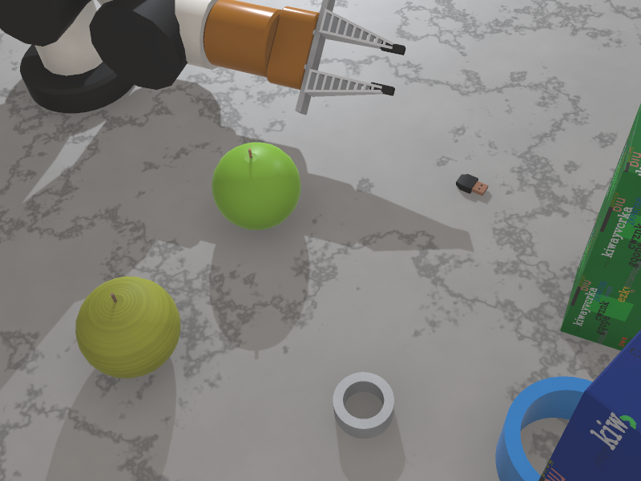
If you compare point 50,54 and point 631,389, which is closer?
point 631,389

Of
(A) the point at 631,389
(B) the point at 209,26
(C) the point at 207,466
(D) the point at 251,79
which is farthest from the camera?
(D) the point at 251,79

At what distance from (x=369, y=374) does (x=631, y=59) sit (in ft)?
1.659

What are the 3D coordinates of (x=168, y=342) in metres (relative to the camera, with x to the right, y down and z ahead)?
(-0.121, 0.081, 0.572)

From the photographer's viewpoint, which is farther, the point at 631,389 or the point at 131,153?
the point at 131,153

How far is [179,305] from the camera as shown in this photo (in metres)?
0.646

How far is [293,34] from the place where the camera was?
703 mm

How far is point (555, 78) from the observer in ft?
2.634

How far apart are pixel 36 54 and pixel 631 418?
2.553 ft

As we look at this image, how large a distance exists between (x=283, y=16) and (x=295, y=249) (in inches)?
9.09

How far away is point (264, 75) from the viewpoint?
28.50 inches

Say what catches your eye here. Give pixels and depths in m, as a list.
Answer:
- USB stick (471,184): 0.703 m

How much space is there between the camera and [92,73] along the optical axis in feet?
2.633

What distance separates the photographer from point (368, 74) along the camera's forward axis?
0.826 meters

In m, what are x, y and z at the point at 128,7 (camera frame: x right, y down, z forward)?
(-0.185, -0.224, 0.690)

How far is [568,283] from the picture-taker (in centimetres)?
63.6

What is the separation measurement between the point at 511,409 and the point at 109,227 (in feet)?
1.370

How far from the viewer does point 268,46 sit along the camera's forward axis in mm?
703
